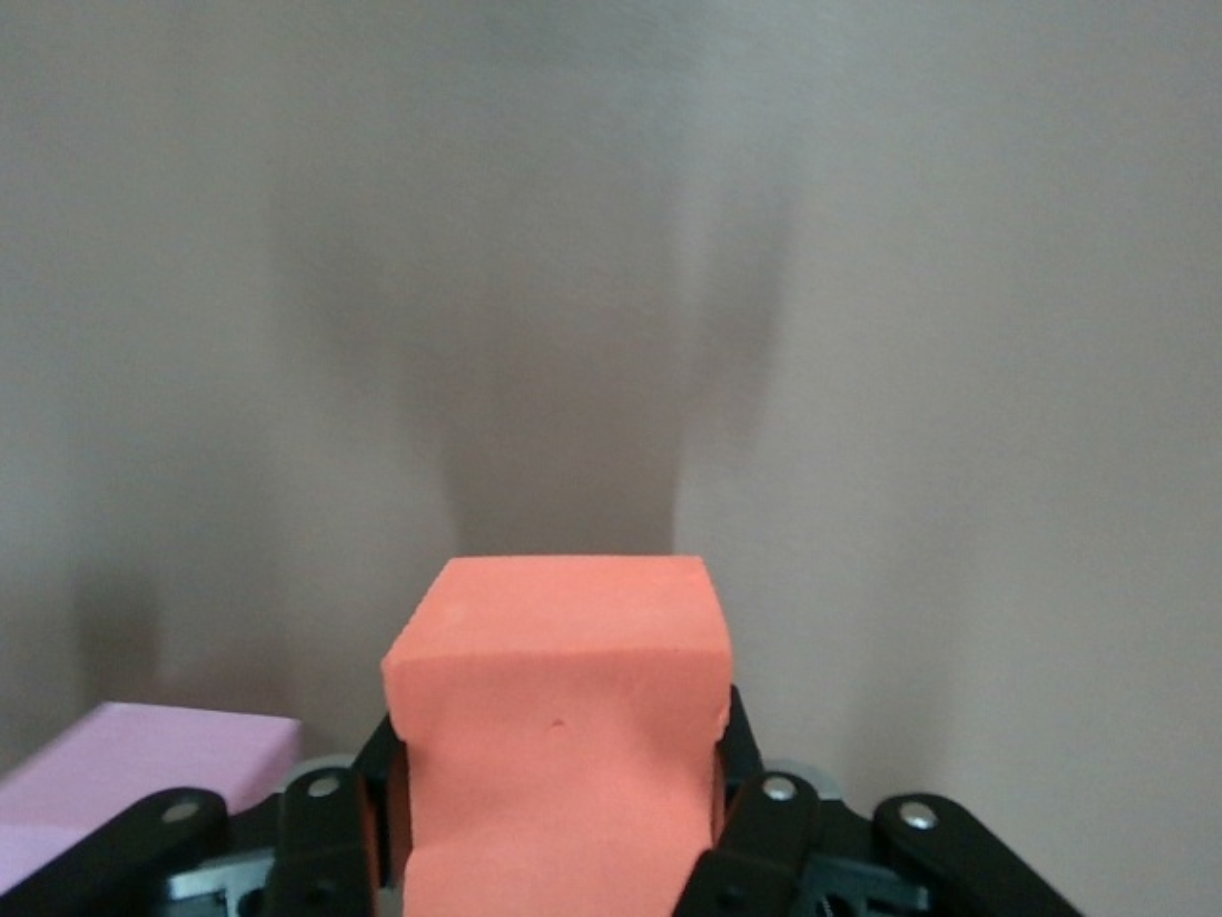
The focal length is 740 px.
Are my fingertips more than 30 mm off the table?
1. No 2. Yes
2

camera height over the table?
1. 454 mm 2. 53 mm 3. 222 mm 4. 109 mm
3

